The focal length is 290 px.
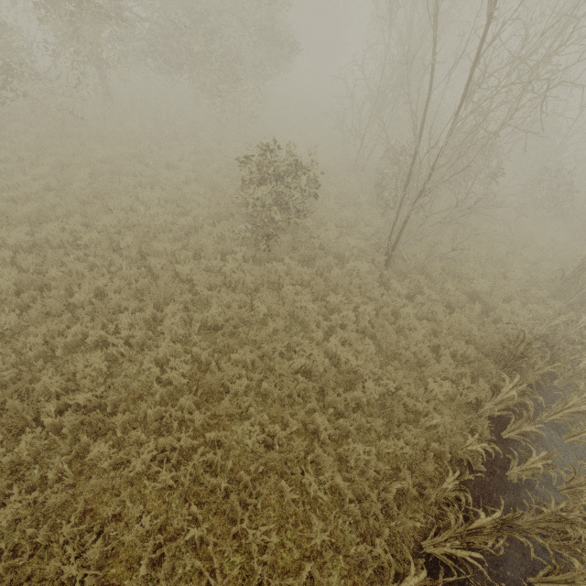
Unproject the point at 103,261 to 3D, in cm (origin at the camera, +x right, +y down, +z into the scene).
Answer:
(-521, -87, 804)

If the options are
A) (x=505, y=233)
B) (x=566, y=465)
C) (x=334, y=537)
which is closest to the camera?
(x=334, y=537)

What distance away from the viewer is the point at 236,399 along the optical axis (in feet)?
20.4

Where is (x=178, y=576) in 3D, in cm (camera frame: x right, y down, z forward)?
(-163, 402, 416)

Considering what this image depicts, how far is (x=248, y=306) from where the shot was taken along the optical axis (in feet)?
26.5

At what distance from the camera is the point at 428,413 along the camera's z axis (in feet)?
22.2

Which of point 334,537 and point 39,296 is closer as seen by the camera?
point 334,537

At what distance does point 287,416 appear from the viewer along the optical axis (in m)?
5.88

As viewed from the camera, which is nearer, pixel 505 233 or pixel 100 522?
pixel 100 522

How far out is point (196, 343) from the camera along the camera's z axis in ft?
23.0

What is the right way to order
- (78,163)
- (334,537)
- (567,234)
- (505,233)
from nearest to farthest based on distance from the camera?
1. (334,537)
2. (78,163)
3. (505,233)
4. (567,234)

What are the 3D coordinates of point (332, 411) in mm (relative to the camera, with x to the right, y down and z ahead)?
(826, 2458, 6074)

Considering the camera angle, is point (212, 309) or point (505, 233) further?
point (505, 233)

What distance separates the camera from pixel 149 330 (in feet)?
23.1

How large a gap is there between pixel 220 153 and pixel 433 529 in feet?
53.5

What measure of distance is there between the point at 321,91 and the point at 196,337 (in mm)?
33243

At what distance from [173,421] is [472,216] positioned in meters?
15.5

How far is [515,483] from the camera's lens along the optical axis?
607 centimetres

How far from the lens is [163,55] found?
13828 mm

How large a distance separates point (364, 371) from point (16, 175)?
12.9 meters

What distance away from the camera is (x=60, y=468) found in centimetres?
448

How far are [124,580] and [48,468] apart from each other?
2.14m

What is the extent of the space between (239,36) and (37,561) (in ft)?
66.4
